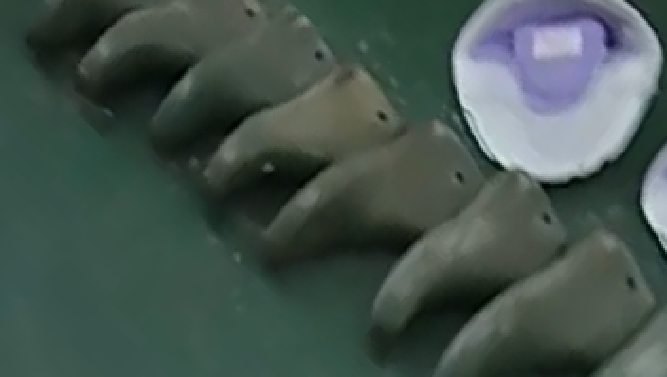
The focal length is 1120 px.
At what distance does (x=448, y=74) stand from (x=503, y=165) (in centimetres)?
11.3

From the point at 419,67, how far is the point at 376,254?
0.669 ft

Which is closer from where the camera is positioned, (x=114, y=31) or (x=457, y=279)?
(x=457, y=279)

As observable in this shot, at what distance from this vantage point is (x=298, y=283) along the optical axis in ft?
2.59

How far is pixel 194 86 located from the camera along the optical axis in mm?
838

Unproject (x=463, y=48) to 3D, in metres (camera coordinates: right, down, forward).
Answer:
(0.102, -0.111, 0.904)

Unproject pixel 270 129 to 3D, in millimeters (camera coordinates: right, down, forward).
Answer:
(-46, -42, 803)

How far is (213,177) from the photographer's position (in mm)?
796

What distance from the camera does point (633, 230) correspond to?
820mm

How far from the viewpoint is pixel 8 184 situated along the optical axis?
2.810ft

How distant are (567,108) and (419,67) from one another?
13.1cm

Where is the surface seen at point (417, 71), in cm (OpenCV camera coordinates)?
(6.8, -9.6, 92.4)

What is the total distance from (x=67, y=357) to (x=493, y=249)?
0.991 ft

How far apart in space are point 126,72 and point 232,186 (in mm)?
135

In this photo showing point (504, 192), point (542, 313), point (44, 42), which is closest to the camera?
point (542, 313)

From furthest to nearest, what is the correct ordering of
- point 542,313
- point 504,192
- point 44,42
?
point 44,42 > point 504,192 > point 542,313

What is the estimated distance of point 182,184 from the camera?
849 mm

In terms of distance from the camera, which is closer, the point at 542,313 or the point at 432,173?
the point at 542,313

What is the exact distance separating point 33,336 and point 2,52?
27.4 centimetres

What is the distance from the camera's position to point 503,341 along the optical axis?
2.321ft

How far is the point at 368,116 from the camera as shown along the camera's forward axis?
852 millimetres

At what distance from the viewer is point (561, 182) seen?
826mm
